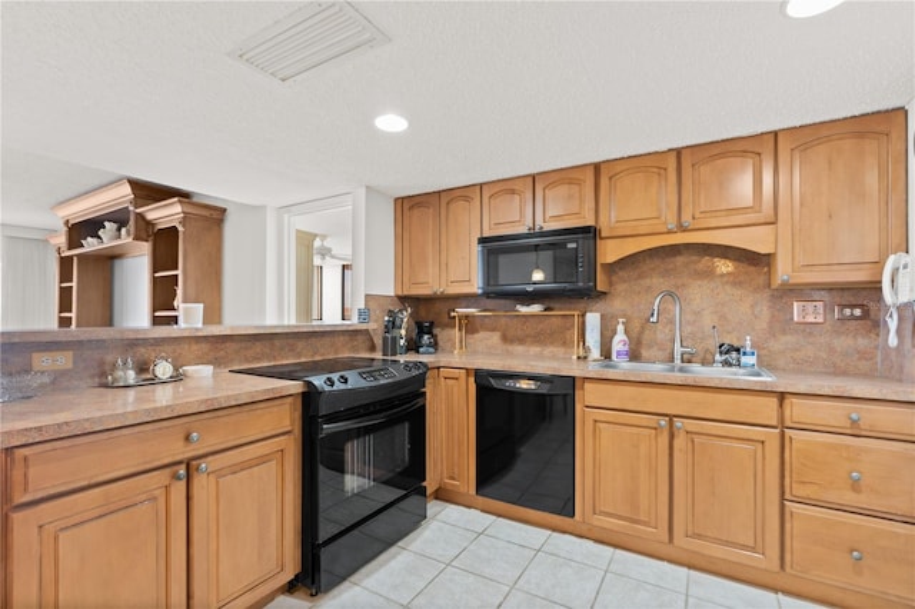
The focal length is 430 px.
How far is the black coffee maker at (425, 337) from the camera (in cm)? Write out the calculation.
Edges: (425, 320), (425, 354)
Physical span ≈ 25.0 cm
Apparent span = 354 − 320 = 34 px
Depth = focal length × physical span ÷ apparent span = 430 × 25.0 ÷ 34 = 316.2 cm
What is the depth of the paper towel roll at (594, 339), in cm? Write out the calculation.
Edges: (592, 312), (593, 360)
Physical span ≈ 30.1 cm
Apparent span = √((593 − 592)² + (360 − 312)²) = 48 px
Depth = focal length × physical span ÷ apparent span = 430 × 30.1 ÷ 48 = 269.6 cm
